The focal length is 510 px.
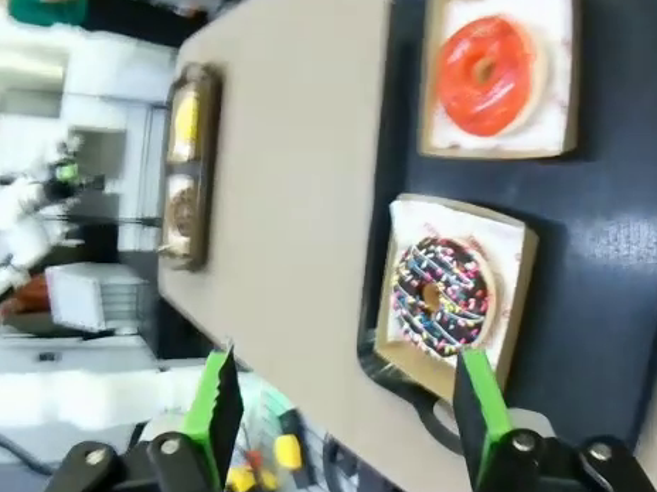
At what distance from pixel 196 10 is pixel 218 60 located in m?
2.433

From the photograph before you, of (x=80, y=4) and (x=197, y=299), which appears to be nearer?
(x=197, y=299)

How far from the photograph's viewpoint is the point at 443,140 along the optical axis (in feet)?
1.279

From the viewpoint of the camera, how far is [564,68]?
30.2cm

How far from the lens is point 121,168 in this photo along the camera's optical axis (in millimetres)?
4203

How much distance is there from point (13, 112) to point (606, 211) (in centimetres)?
443.7

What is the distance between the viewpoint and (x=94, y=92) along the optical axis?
3931mm

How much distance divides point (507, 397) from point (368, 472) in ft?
1.390

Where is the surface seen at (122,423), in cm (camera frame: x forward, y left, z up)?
(94.8, 41.9, -36.3)

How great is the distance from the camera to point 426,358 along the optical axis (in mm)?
402

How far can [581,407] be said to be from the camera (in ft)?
1.027

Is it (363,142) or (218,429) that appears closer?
(218,429)

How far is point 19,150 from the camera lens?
12.073 ft

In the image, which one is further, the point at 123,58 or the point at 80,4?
the point at 123,58

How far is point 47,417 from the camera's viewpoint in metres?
0.857

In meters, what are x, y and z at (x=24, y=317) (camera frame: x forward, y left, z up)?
(3.510, 2.372, -0.572)

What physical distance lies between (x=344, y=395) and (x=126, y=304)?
170.4 cm
